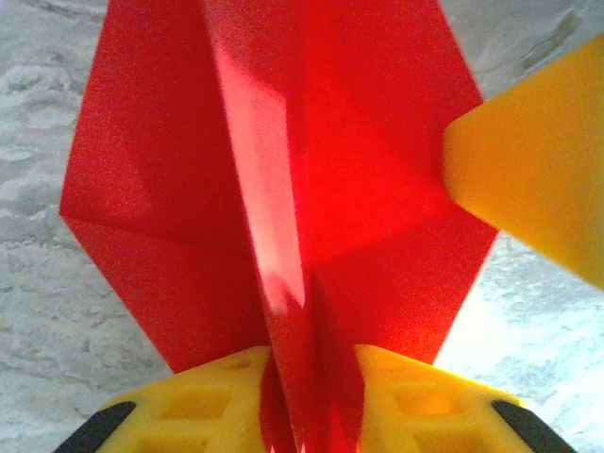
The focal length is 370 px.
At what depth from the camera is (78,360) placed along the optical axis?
0.09 m

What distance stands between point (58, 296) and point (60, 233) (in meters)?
0.02

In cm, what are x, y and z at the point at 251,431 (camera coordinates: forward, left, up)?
(6.2, 0.9, -3.5)

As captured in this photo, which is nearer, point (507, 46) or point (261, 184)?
point (261, 184)

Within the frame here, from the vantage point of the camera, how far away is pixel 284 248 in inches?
3.49

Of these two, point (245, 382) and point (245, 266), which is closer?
point (245, 382)

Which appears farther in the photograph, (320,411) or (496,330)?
(496,330)

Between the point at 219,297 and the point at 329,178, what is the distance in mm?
42

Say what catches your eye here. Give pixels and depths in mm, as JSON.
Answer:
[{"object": "paper", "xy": [359, 160], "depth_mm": 99}]

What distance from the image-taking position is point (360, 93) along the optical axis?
3.83 inches

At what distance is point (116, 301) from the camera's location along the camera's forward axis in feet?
0.31

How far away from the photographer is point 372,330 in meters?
0.10

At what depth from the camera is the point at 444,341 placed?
10.8 centimetres

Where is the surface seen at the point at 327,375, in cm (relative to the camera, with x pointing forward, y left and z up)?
(10.1, -0.6, -4.1)

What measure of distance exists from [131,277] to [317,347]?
0.05 m

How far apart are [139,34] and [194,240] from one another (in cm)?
5.0

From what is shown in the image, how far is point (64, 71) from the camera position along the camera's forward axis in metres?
0.08

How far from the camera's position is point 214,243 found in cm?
9.3
